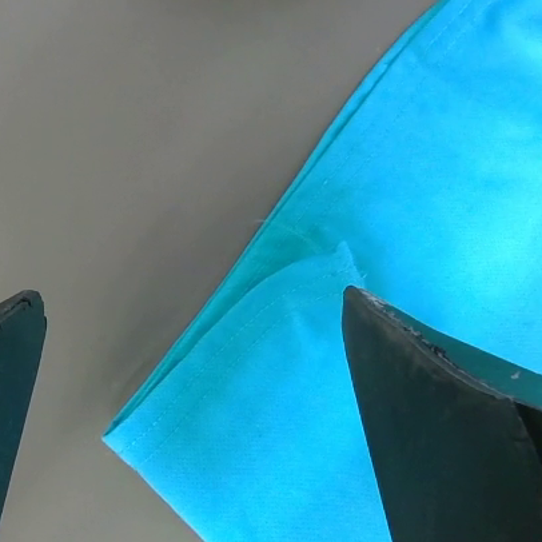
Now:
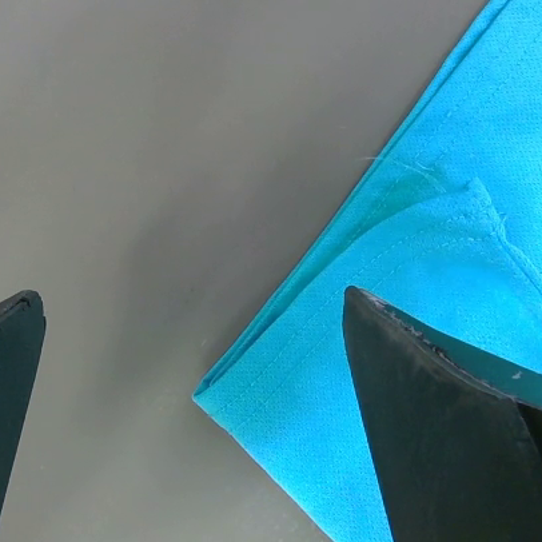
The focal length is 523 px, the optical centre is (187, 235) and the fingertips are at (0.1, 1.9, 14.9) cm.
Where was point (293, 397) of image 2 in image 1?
[190, 434]
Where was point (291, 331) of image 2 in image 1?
[190, 375]
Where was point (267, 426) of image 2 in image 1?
[167, 462]
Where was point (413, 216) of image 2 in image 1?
[293, 273]
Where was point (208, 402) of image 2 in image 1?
[115, 441]
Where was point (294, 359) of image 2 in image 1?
[192, 401]
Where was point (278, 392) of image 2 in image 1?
[177, 431]
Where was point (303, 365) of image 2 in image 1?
[200, 405]
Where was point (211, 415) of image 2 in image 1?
[118, 453]
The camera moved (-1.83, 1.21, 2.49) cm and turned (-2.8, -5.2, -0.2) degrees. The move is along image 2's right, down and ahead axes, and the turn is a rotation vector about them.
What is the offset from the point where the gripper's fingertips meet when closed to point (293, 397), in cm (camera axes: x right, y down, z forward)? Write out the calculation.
In image 1: (190, 434)
Lens distortion: small
Corrected for the turn = (190, 434) rotated by (2.8, 5.2, 0.2) degrees = (237, 406)
Shift in x = 237 - 293 = -56 px
Pixels from centre = 237 - 187 = 50 px
Depth = (focal length × move right - pixels from centre × move ahead) / shift = (523 × (-1.83) - 50 × 2.49) / (-56) = (-957.09 - 124.5) / (-56) = -1081.59 / (-56) = 19.3 cm
Right of the camera = (x - centre x) × depth / focal length = (293 - 187) × 19.3 / 523 = 3.9 cm
Down from the camera = (y - centre y) × depth / focal length = (397 - 235) × 19.3 / 523 = 6.0 cm
From the fingertips = (right, down, depth) - fingertips = (3.9, 6.0, 19.3) - (0.1, 1.9, 14.9) = (3.8, 4.1, 4.4) cm
Would closing now pinch that exact spot? no
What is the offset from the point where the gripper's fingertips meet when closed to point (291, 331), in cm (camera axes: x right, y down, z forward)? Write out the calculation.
In image 1: (190, 375)
Lens distortion: small
Corrected for the turn = (190, 375) rotated by (2.8, 5.2, 0.2) degrees = (237, 349)
Shift in x = 237 - 291 = -54 px
Pixels from centre = 237 - 187 = 50 px
Depth = (focal length × move right - pixels from centre × move ahead) / shift = (523 × (-1.83) - 50 × 2.49) / (-54) = (-957.09 - 124.5) / (-54) = -1081.59 / (-54) = 20.0 cm
Right of the camera = (x - centre x) × depth / focal length = (291 - 187) × 20.0 / 523 = 4.0 cm
Down from the camera = (y - centre y) × depth / focal length = (331 - 235) × 20.0 / 523 = 3.7 cm
From the fingertips = (right, down, depth) - fingertips = (4.0, 3.7, 20.0) - (0.1, 1.9, 14.9) = (3.9, 1.8, 5.1) cm
Would closing now pinch that exact spot? no
